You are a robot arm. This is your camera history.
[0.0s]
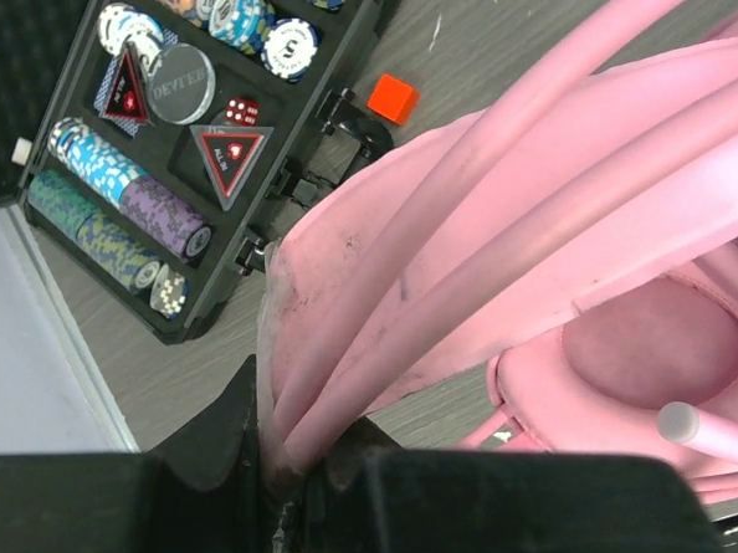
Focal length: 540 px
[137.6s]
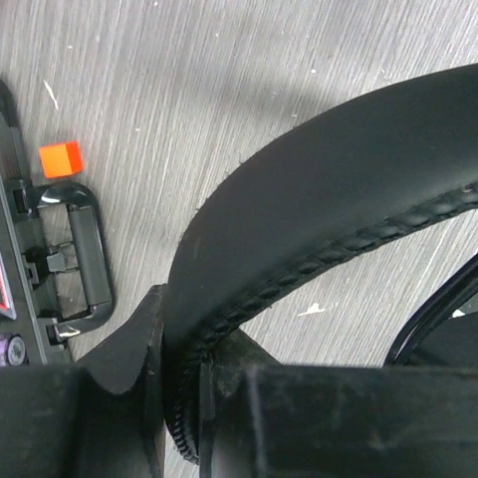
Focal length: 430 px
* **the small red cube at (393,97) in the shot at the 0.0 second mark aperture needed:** 3 cm
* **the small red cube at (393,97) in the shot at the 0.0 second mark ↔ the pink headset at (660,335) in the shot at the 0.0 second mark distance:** 26 cm
